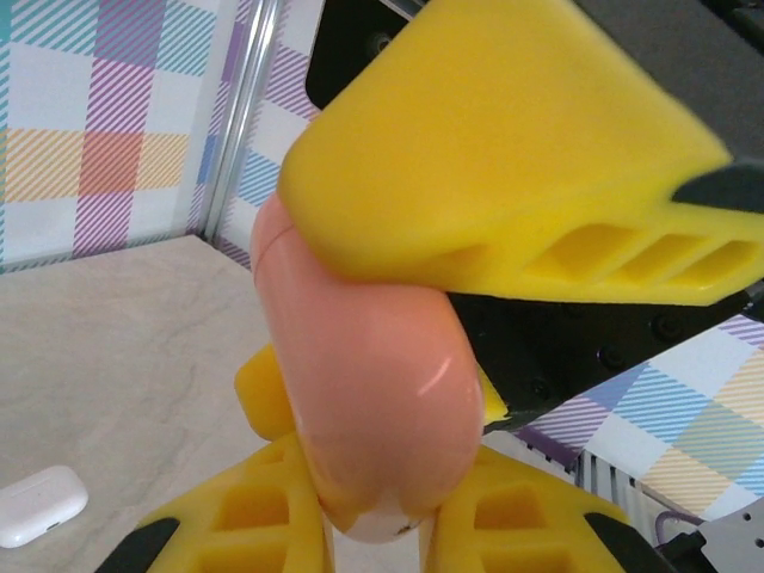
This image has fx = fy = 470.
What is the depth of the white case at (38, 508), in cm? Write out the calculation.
True size ~ 4.2 cm
Opposite edges: (24, 479), (49, 530)
Size in the image = sqrt((49 - 24)**2 + (530 - 479)**2) = 57 px
Distance from the camera = focal length * true size / size in the image = 470 * 4.2 / 57 = 34.6 cm
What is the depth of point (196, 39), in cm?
65.3
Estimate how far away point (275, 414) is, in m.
0.09
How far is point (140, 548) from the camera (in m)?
0.06
